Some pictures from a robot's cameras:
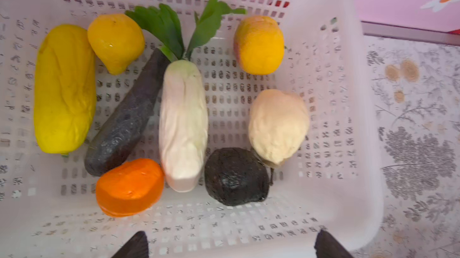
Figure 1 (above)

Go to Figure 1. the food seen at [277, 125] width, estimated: 0.06m
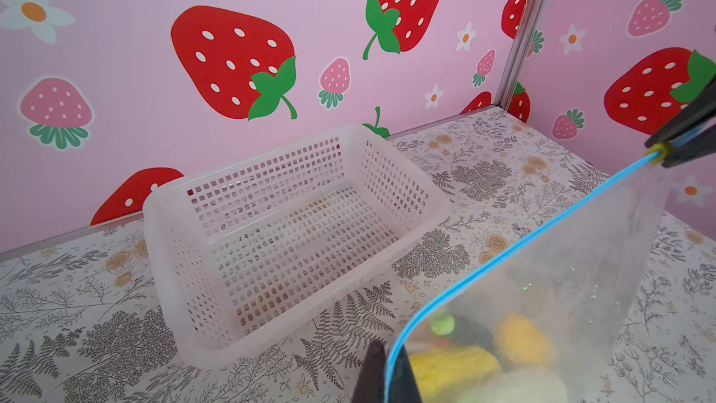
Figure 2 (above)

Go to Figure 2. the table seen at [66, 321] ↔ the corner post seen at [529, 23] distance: 1.05m
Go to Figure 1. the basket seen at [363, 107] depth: 0.20m
